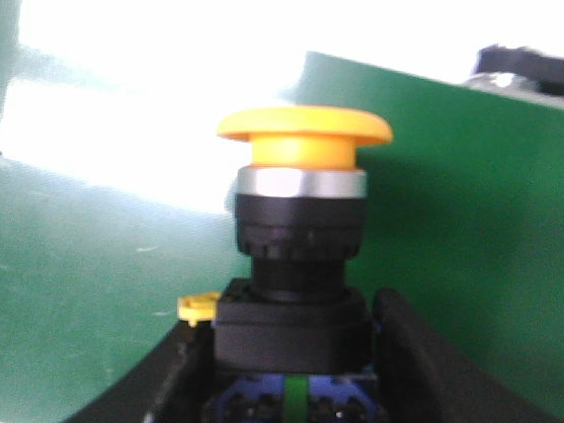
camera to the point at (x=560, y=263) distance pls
177 millimeters.
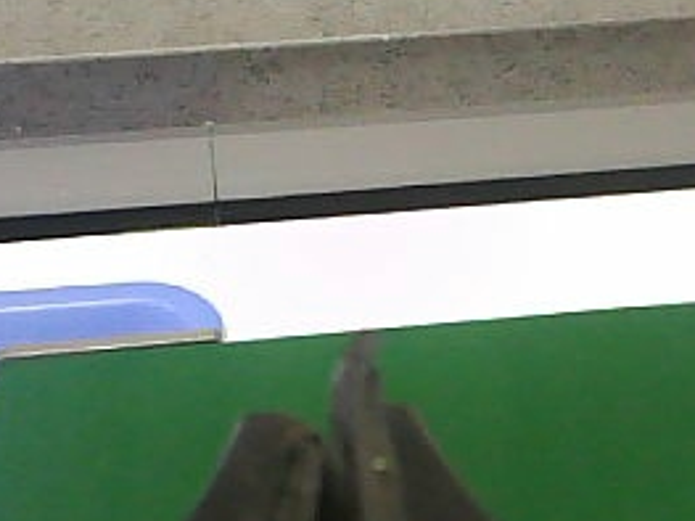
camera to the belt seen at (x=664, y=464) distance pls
390 millimeters.
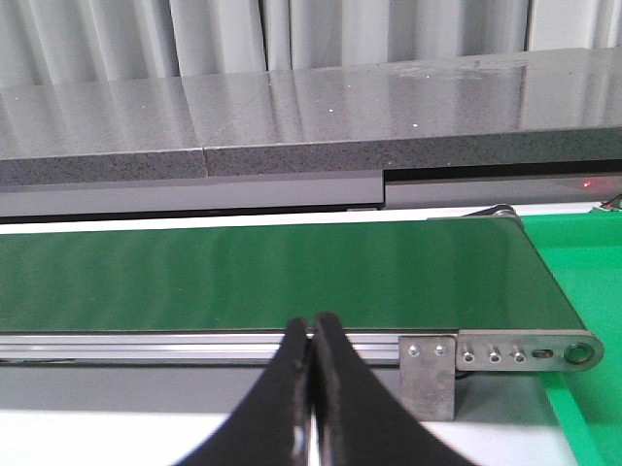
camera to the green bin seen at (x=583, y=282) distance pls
440 millimeters.
